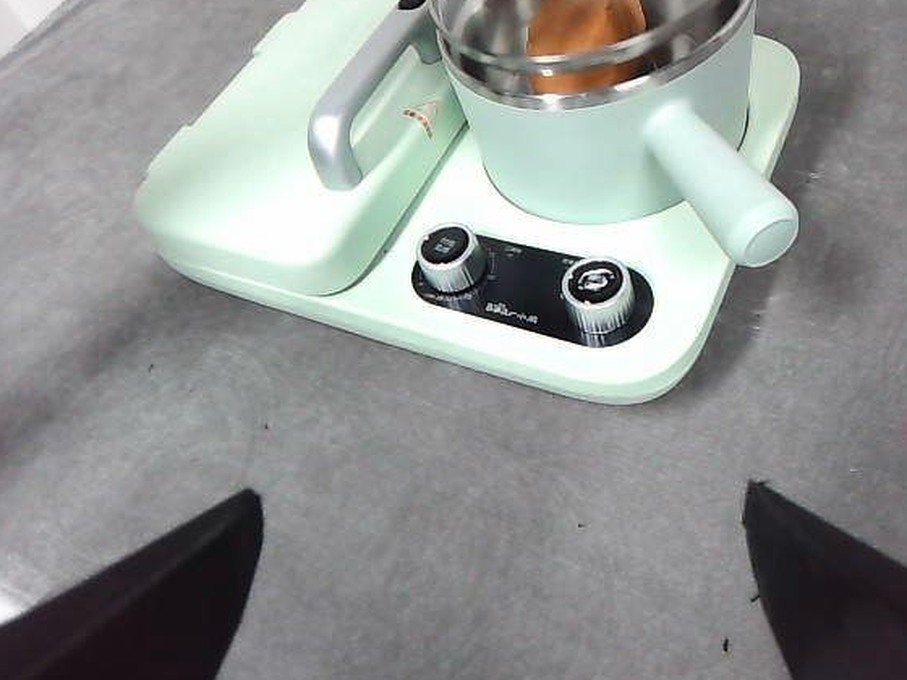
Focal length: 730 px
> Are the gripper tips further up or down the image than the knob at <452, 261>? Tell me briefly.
The gripper tips are further down in the image.
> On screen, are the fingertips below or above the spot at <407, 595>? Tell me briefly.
The fingertips appear above the spot at <407, 595> in the camera image.
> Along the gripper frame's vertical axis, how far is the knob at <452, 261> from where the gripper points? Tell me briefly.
The gripper should go 2.9 cm down.
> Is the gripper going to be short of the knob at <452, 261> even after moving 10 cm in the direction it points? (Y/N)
Y
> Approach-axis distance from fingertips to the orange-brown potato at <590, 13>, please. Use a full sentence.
Measured along the approach axis, the fingertips are short of the orange-brown potato at <590, 13> by 28.7 cm.
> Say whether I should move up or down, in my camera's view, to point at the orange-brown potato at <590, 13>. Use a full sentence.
In the wrist camera image, pointing straight at the orange-brown potato at <590, 13> requires the gripper to move up.
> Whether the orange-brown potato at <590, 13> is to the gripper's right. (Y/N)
Y
